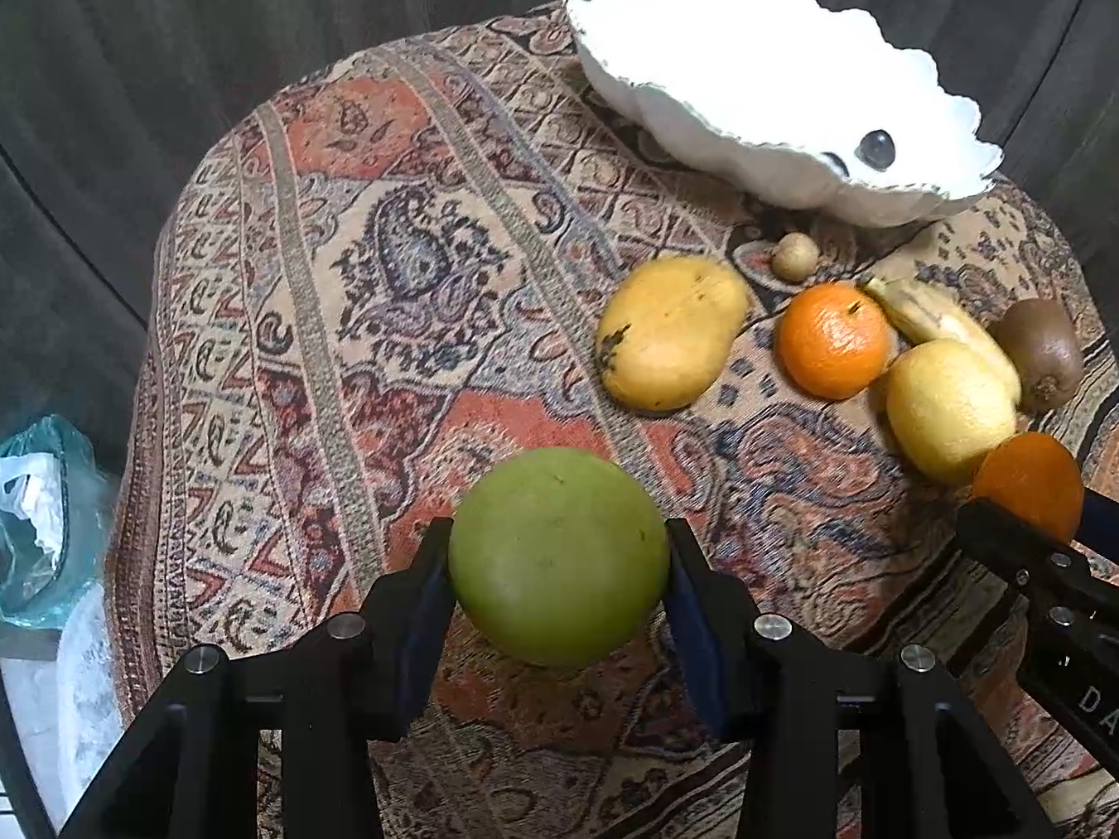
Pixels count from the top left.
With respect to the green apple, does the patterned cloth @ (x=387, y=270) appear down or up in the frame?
up
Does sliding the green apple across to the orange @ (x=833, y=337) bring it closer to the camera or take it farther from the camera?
farther
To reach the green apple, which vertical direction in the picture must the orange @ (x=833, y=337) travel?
down
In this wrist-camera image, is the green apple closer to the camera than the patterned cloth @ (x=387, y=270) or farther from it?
closer
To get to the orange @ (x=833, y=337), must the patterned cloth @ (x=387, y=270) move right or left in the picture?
right
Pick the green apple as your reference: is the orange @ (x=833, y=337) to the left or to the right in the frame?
right
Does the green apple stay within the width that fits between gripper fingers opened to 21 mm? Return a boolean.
false
